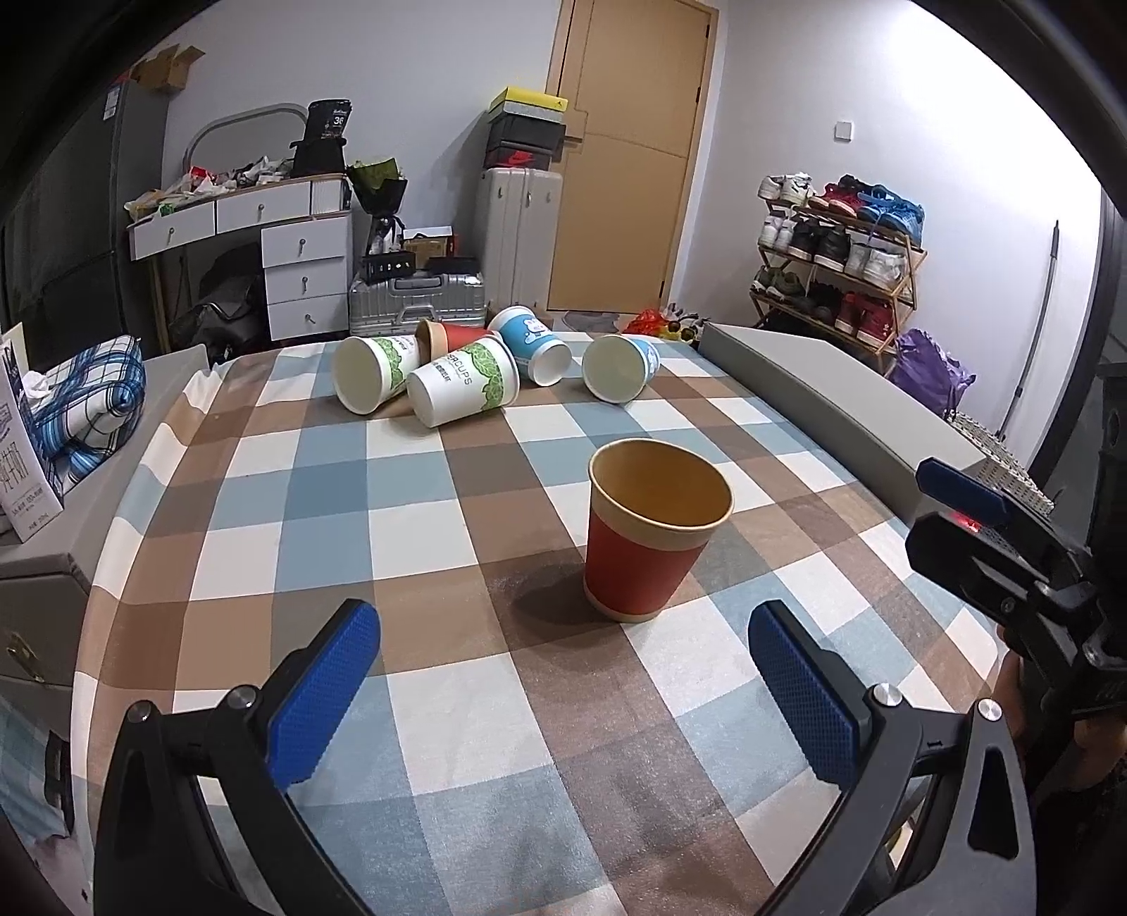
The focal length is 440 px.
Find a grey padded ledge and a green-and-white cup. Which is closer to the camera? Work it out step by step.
Grey padded ledge: pixel (835, 399), depth ≈ 45.2 cm
Green-and-white cup: pixel (471, 380), depth ≈ 35.0 cm
Depths: 35.0 < 45.2
Closer: green-and-white cup
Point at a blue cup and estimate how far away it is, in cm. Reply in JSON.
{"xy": [542, 357], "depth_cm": 43.4}
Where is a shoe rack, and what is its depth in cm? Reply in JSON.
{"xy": [901, 300], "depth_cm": 104.2}
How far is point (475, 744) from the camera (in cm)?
16.5
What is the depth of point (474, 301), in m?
1.388
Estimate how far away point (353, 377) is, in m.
0.355
